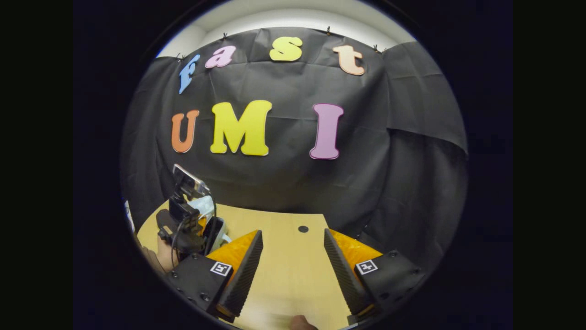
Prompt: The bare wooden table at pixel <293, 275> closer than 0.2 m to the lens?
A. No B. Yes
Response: A

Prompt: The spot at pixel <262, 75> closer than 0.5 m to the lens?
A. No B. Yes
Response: A

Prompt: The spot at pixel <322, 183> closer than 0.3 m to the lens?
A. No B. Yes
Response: A

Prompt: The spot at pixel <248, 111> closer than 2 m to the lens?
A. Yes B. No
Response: A

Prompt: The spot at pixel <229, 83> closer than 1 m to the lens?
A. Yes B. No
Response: A

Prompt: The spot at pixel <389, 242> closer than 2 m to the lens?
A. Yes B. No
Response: A

